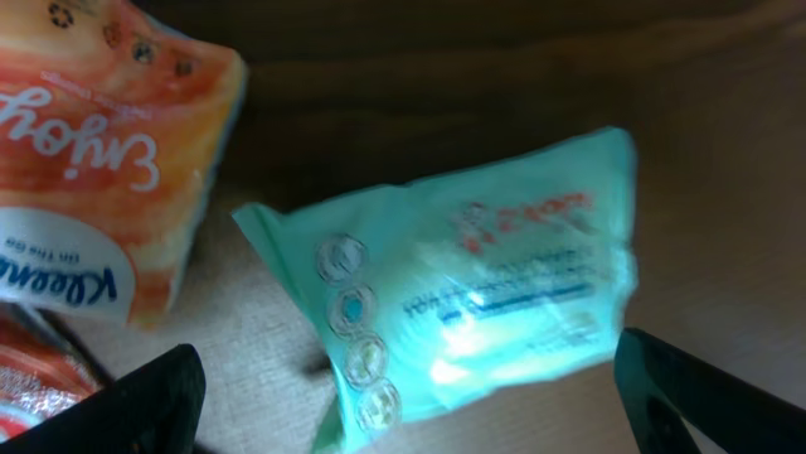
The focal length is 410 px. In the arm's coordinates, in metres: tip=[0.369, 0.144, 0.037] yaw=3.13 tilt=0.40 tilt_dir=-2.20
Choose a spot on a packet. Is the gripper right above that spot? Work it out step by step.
Packet: pixel (455, 275)
Spot straight below the gripper: (381, 341)
Offset right in the picture ≈ 0.022 m
Offset up in the picture ≈ 0.017 m
Picture right, in the arm's axes = (cos(yaw), sin(yaw)) = (cos(3.13), sin(3.13)) = (-1.000, 0.012)
Picture up, in the arm's axes = (-sin(yaw), cos(yaw)) = (-0.012, -1.000)
Move = offset right × picture right + offset up × picture up = 0.022 × (-1.000, 0.012) + 0.017 × (-0.012, -1.000) = (-0.022, -0.017) m
Goal = tip + move = (0.369, 0.144) + (-0.022, -0.017) = (0.347, 0.127) m
Length of the move = √((-0.022)² + (-0.017)²) = 0.028 m
Lined up (within 0.02 m)? 0.028 ≥ 0.02, so no
